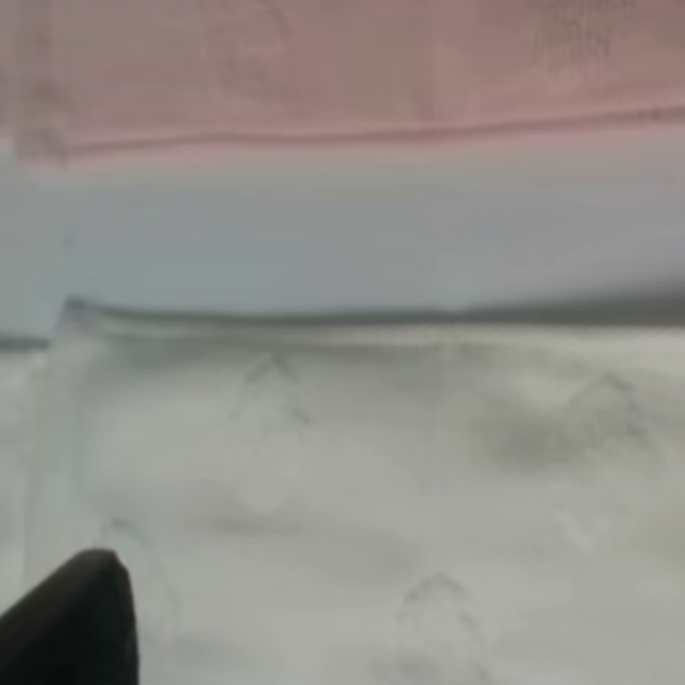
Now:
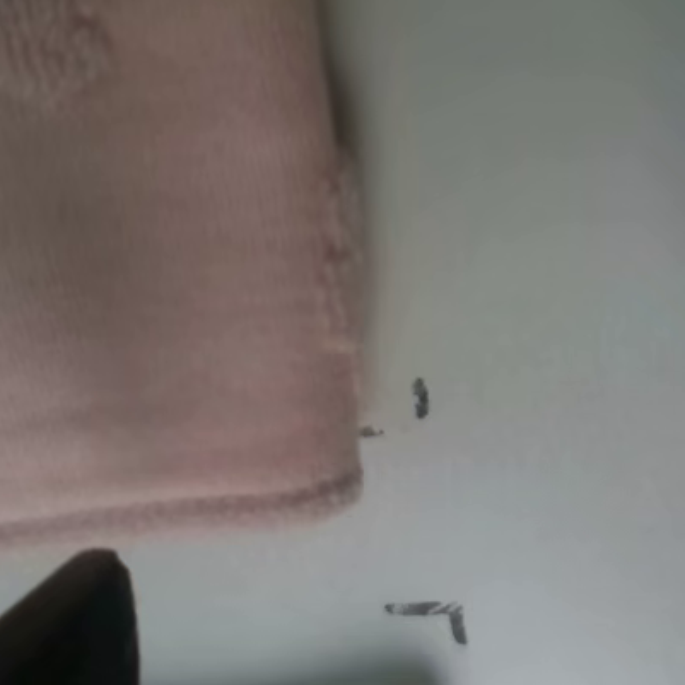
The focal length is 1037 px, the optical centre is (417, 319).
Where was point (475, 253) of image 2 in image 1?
out of view
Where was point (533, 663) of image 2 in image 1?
out of view
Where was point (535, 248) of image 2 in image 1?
out of view
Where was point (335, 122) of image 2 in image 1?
out of view
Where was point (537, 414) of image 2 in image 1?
out of view
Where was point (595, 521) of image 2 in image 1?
out of view
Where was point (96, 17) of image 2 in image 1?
out of view
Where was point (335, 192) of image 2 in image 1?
out of view
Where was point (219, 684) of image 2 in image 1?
out of view
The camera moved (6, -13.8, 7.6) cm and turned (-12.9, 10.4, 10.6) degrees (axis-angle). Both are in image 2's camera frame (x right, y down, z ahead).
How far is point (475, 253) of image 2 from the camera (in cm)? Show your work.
Match in image 1: out of view, so can't triangulate
Depth by eye: about 14.9 cm
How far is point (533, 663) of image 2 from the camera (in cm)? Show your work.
Match in image 1: out of view, so can't triangulate
Depth by eye: about 17.3 cm
